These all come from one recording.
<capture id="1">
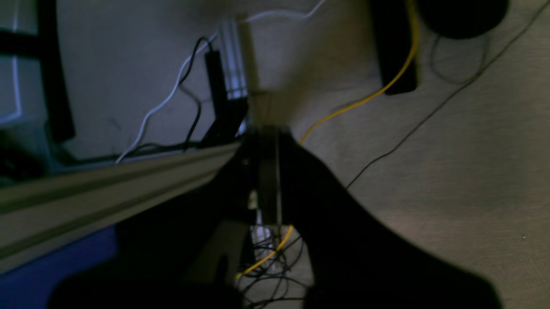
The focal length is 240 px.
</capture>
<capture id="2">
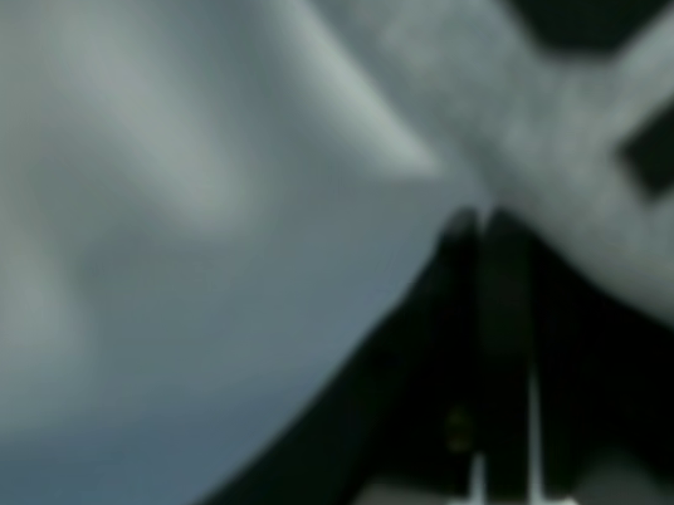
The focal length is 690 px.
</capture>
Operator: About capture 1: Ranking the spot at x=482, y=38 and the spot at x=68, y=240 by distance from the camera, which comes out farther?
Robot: the spot at x=482, y=38
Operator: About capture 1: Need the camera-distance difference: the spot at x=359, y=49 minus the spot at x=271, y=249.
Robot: -10.7 cm
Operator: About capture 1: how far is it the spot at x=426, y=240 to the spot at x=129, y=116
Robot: 112.1 cm
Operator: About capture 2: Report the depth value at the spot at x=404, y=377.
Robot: 7.9 cm
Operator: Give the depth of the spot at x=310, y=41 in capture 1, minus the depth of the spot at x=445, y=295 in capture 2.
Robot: 63.4 cm
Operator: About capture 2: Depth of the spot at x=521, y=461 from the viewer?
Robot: 9.0 cm
